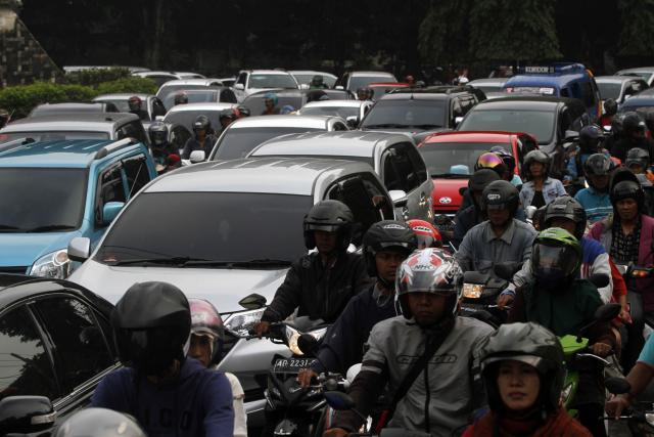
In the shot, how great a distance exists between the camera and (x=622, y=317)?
8.18 meters

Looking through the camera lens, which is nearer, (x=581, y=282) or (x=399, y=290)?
(x=399, y=290)

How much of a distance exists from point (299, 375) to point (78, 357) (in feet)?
3.37

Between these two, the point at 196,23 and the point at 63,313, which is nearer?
the point at 63,313

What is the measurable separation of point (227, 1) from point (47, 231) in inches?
2059

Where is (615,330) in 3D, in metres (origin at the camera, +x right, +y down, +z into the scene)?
(1.59, 0.61, 7.49)

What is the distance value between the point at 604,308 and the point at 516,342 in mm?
2274

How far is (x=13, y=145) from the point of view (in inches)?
599

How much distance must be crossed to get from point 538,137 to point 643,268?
37.9 feet

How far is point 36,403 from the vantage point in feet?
16.3

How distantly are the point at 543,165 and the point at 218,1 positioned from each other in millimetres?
51845

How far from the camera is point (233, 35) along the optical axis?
64875 millimetres

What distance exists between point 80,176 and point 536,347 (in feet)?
29.5

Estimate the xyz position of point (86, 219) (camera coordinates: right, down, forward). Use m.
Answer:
(-2.20, 0.01, 12.46)

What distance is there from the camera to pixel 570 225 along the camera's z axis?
27.3 feet

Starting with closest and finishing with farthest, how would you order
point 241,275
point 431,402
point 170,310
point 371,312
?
1. point 170,310
2. point 431,402
3. point 371,312
4. point 241,275

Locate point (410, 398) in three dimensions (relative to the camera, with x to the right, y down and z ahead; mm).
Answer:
(342, 739, 5594)

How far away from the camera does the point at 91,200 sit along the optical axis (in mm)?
12703

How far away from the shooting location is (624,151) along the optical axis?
16.6 m

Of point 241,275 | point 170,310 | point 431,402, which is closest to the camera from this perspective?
point 170,310

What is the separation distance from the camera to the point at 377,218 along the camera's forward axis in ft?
35.6

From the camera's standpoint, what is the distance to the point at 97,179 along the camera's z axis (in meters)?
13.0

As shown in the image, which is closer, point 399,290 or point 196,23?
point 399,290
